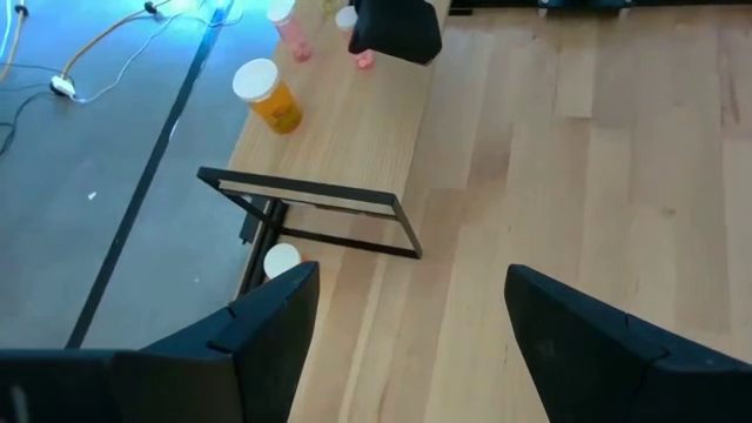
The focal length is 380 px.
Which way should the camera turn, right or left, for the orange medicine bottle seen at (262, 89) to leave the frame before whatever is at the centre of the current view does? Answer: right
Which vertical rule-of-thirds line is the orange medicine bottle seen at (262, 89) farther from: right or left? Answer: right
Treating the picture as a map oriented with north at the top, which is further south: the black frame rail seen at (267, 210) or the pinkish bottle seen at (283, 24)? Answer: the black frame rail
